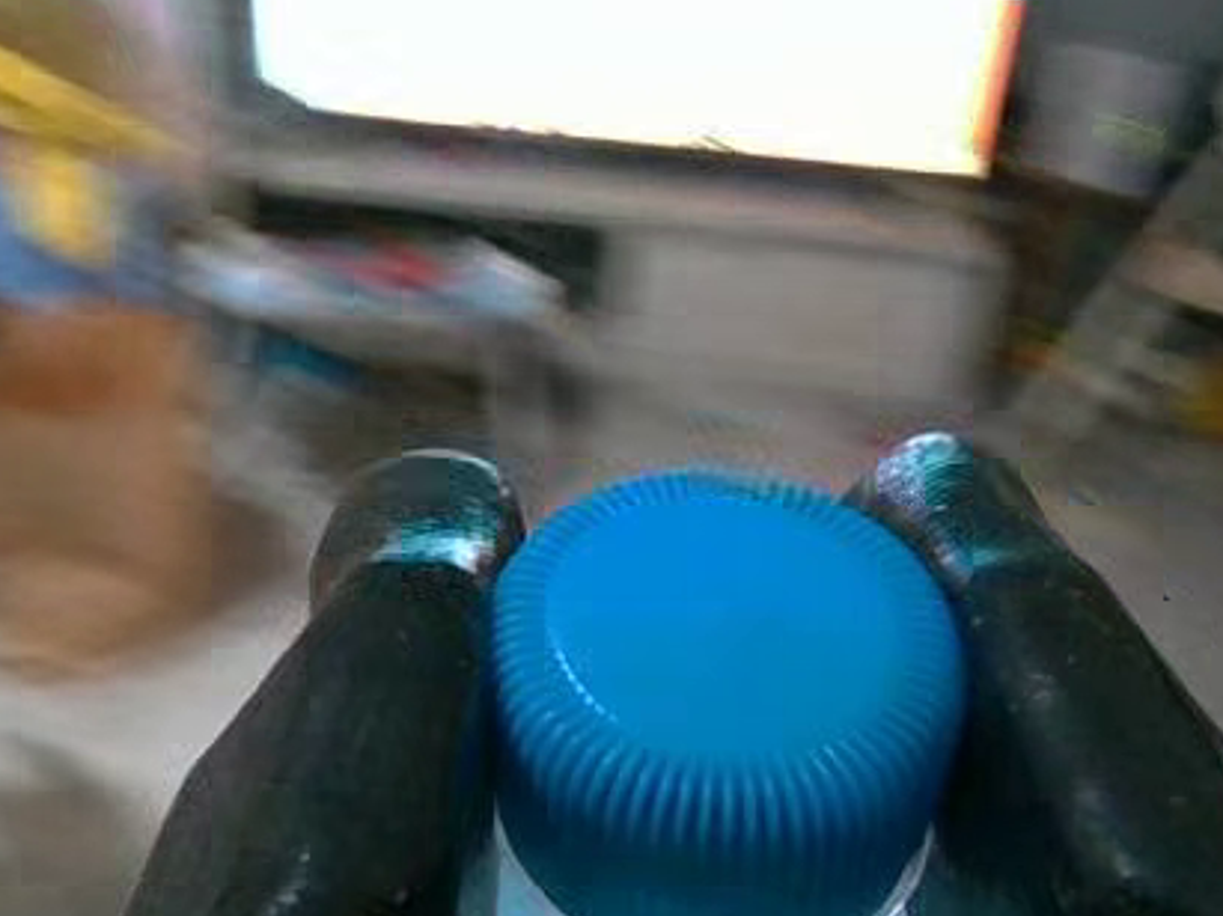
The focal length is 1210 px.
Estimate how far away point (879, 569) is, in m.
0.076
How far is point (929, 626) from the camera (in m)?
0.074
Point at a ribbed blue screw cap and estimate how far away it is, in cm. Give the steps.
Pixel: (724, 721)
Edge pixels: (498, 724), (959, 724)
Size in pixels = 959 − 498 = 461 px
Real size ≈ 2.7 cm
Distance from the camera = focal length × real size ÷ size in pixels = 1210 × 2.7 ÷ 461 = 7.1 cm
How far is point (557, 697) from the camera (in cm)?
6.8
